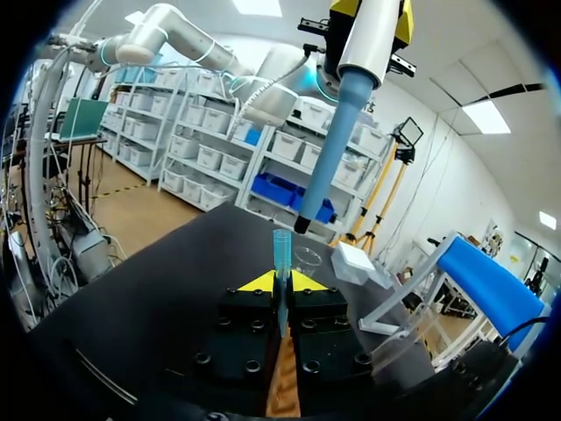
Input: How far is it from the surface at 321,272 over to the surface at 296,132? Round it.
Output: Around 1.9 m
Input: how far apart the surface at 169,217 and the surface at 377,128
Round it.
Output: Around 2.7 m
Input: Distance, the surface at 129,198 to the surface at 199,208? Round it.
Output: Around 0.9 m
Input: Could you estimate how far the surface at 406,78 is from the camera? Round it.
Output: Around 1.6 m
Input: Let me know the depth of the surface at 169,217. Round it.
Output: Around 1.7 m
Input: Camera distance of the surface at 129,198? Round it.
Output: Around 1.6 m
